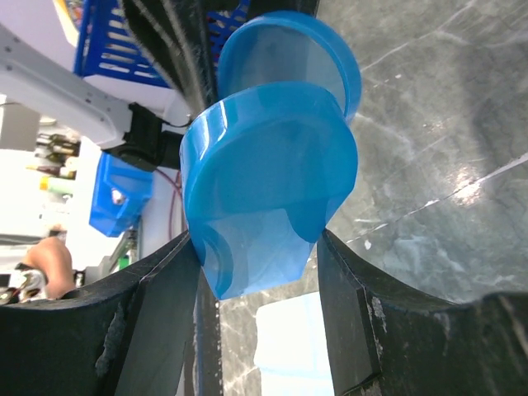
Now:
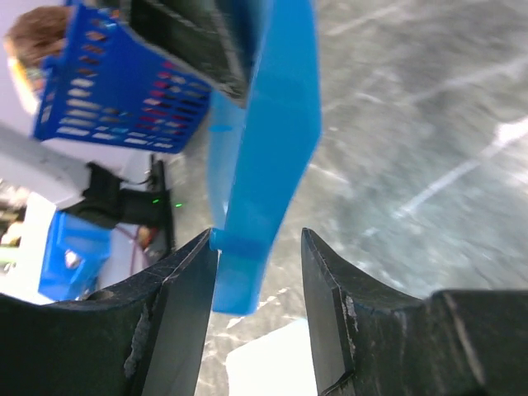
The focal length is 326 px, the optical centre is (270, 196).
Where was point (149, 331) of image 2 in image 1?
on the gripper
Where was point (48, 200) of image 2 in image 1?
[91, 141]
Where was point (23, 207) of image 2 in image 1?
[78, 142]
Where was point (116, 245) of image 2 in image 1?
[158, 187]
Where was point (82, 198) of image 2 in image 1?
[123, 141]
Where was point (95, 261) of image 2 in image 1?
[138, 200]
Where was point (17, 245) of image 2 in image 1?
[74, 178]
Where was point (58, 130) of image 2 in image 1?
[99, 66]
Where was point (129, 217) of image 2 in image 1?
[169, 161]
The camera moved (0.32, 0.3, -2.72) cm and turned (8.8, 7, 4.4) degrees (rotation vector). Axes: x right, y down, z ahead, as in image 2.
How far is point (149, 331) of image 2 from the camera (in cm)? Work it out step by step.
In image 1: it moves with the camera, so can't triangulate
Depth ≈ 6.8 cm
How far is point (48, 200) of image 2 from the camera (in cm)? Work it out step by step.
In image 1: (91, 141)
Lens distortion: small
Corrected for the turn = (91, 141) rotated by (-8.8, -7, -4.4) degrees = (36, 206)
Shift in x = 36 - 48 = -12 px
Pixels from centre = 36 - 270 = -234 px
Depth = (focal length · move right - pixels from centre · move ahead) / shift = (326 · 0.32 - (-234) · (-2.72)) / (-12) = (104.32 - 636.48) / (-12) = -532.16 / (-12) = 44.3 cm
